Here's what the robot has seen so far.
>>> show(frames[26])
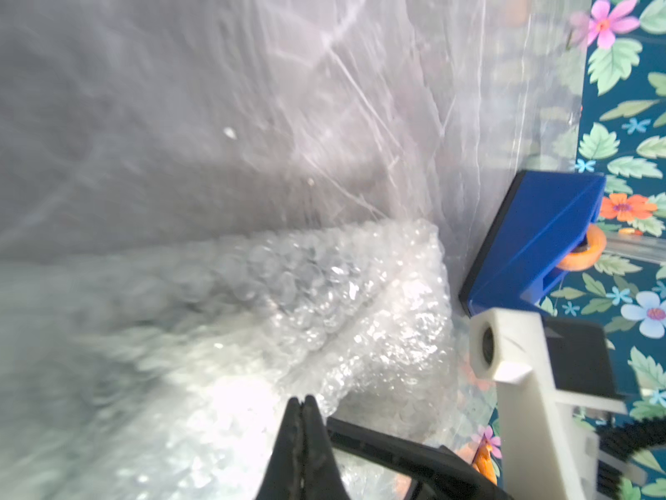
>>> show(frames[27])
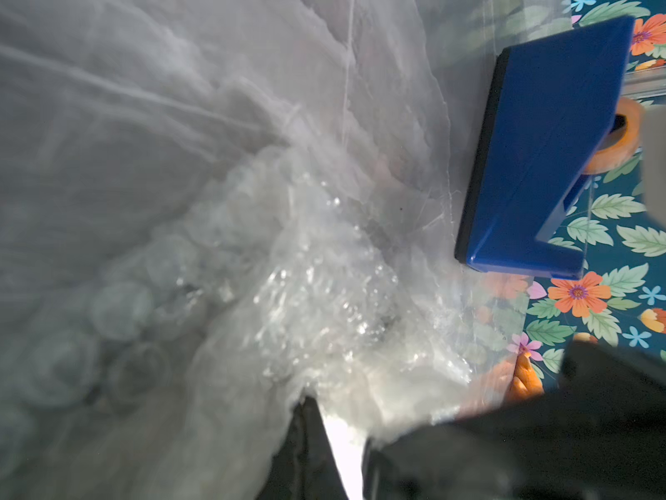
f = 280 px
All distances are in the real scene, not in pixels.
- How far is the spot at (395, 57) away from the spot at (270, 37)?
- 6.5 cm.
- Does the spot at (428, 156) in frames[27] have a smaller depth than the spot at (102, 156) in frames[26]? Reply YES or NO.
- NO.
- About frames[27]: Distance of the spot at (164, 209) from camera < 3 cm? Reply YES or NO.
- NO.
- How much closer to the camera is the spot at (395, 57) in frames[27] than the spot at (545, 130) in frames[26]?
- 23.3 cm.
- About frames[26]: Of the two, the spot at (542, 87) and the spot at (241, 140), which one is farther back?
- The spot at (542, 87).
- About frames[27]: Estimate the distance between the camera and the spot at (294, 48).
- 8.1 cm.
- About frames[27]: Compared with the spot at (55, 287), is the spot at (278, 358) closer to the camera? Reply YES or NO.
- NO.
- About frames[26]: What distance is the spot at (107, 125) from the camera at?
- 6.8 cm.
